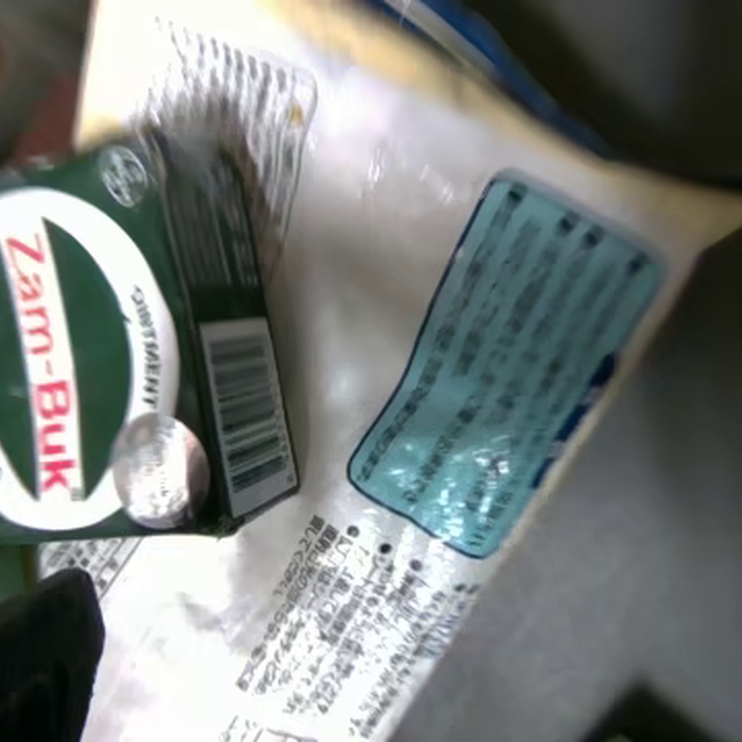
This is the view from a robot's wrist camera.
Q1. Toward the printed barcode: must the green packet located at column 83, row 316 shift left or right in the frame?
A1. right

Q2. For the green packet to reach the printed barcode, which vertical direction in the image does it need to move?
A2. down

